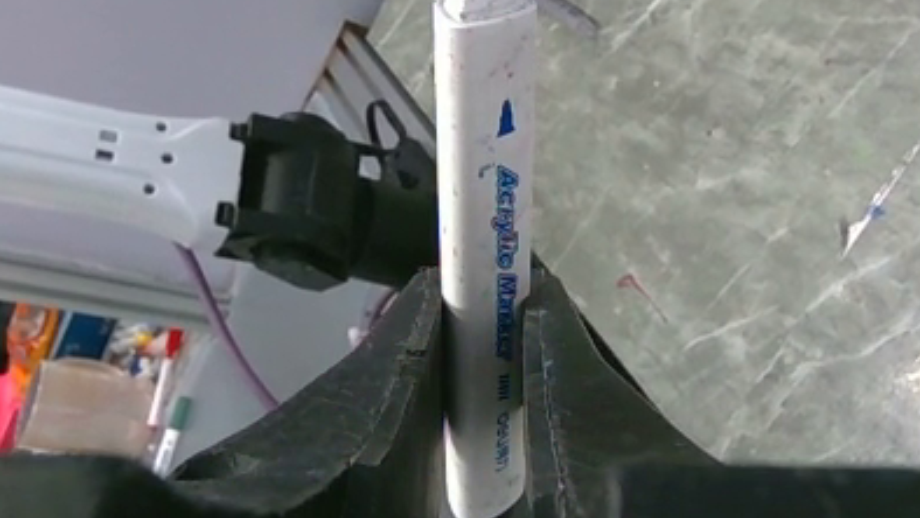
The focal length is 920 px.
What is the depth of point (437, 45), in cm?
11.1
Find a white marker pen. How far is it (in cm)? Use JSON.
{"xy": [484, 12], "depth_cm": 10.8}
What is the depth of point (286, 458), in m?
0.076
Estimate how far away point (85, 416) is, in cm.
88.8
